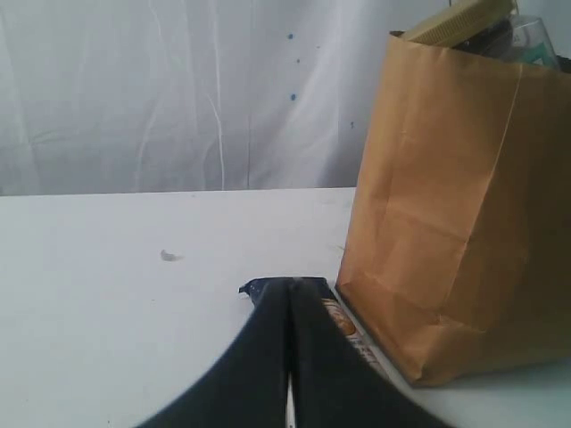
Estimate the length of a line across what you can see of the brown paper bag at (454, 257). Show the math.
True size ≈ 25.6 cm
Edge pixels: (454, 50), (454, 377)
Size in the image = 377 - 50 = 327 px
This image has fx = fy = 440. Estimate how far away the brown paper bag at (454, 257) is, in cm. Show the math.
Depth = focal length × true size / size in the image = 440 × 25.6 / 327 = 34.4 cm
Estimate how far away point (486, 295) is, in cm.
33.2
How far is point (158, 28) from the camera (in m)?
0.693
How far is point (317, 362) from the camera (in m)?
0.077
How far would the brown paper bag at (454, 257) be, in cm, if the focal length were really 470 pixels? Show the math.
Depth = focal length × true size / size in the image = 470 × 25.6 / 327 = 36.8 cm
